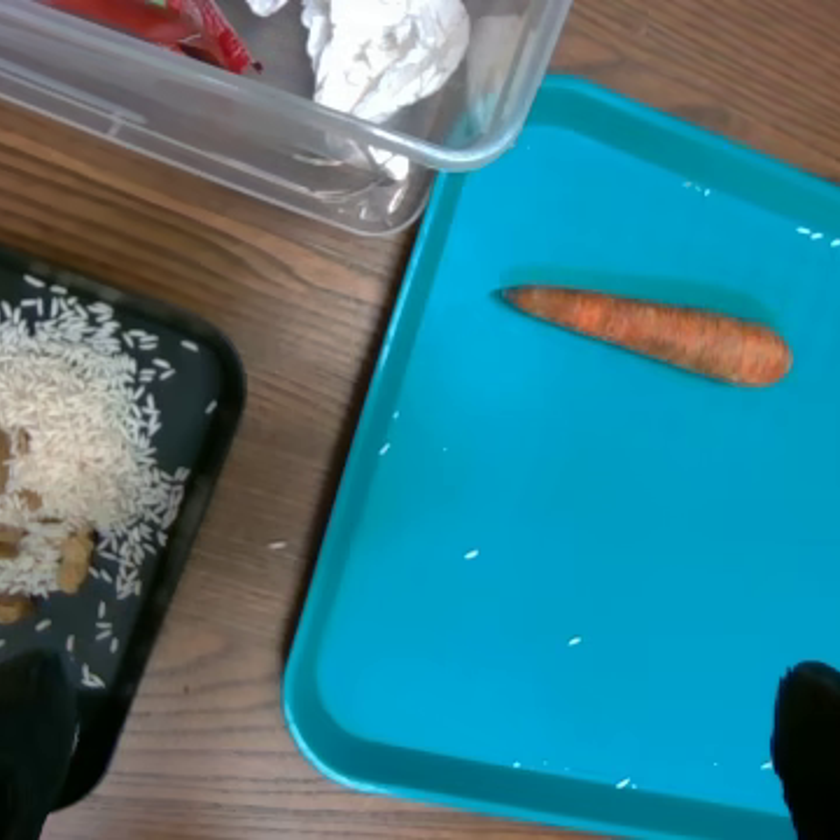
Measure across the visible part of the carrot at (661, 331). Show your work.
Physical span: about 12.3 cm
Endpoints: (508, 289), (789, 366)
Apparent span = sqrt((789 - 508)^2 + (366 - 289)^2) = 291 px
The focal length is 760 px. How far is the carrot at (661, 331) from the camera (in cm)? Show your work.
Depth = focal length * physical span / apparent span = 760 * 12.3 / 291 = 32.1 cm
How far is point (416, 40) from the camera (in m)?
0.260
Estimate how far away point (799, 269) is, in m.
0.338
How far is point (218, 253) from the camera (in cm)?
29.0
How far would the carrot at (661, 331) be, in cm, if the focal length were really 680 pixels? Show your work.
Depth = focal length * physical span / apparent span = 680 * 12.3 / 291 = 28.7 cm
